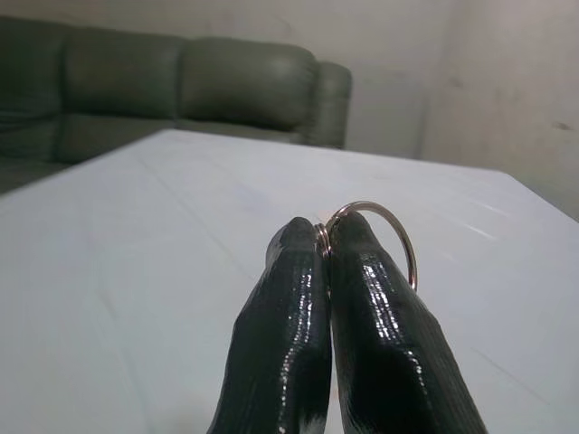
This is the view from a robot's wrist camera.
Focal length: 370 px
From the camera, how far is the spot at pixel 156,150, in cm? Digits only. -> 80.7
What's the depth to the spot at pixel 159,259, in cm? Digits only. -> 34.2
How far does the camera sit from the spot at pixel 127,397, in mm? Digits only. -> 205
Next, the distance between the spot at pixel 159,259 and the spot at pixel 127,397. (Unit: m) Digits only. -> 0.153
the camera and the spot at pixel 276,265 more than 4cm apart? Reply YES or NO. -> YES
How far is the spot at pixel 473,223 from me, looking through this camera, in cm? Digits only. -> 50.5
